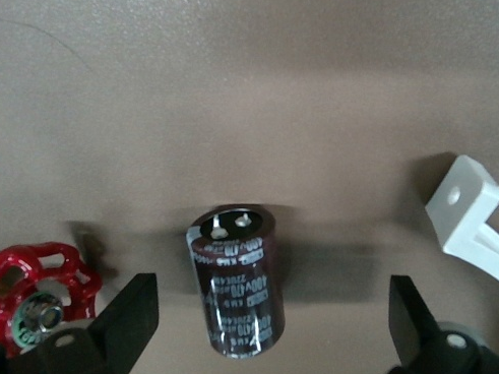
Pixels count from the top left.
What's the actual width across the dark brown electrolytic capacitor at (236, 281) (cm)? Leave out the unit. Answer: 2.7
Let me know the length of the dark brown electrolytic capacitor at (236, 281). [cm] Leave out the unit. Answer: 5.4
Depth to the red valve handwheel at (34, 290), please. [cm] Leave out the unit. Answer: 13.1
